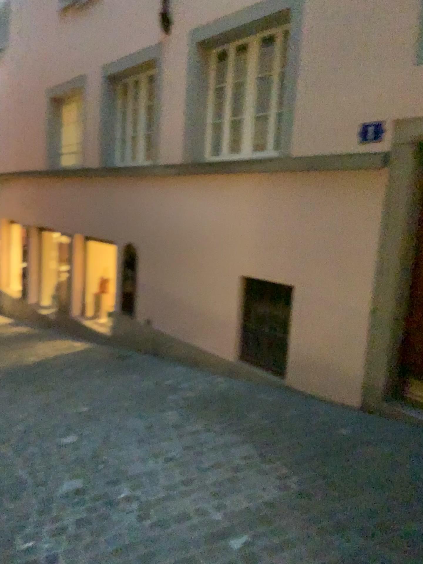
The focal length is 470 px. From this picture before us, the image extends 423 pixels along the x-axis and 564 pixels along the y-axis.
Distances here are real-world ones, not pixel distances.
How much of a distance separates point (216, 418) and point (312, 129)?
2.61 meters

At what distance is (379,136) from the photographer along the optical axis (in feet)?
12.2

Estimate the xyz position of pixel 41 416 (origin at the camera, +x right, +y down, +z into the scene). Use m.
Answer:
(-1.40, 1.17, 3.93)

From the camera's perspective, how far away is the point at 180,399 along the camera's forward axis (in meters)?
4.33

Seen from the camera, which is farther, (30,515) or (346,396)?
(346,396)

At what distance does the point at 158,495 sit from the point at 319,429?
1434mm

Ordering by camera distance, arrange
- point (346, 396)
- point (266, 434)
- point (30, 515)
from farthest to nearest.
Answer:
point (346, 396), point (266, 434), point (30, 515)

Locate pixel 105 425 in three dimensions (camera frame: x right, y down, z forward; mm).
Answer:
(-818, 1165, 3689)

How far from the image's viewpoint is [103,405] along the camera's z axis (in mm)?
4172

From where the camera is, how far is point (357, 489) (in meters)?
2.63

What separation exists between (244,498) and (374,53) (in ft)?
11.0

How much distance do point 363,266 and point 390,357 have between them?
77 cm

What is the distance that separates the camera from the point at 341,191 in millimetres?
3994

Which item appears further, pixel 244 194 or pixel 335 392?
pixel 244 194

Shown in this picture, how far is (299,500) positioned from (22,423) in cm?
236

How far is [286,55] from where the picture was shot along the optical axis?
4.57 m

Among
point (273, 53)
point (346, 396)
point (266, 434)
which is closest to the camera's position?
point (266, 434)

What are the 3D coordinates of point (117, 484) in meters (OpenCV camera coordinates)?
(-0.54, 1.20, 2.72)

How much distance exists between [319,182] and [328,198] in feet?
0.56

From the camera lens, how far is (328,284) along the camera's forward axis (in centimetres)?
412

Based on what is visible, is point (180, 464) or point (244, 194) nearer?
point (180, 464)

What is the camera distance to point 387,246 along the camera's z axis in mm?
3691

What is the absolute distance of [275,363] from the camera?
4668 millimetres
